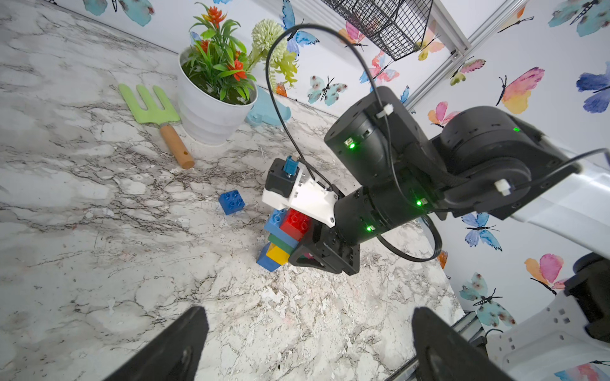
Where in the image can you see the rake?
x=148, y=102
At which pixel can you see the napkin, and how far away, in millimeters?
I don't see the napkin anywhere in the frame.
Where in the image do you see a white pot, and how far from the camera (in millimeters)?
x=208, y=115, 352 mm
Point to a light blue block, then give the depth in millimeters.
x=283, y=237, 277 mm
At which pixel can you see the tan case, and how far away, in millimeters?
I don't see a tan case.
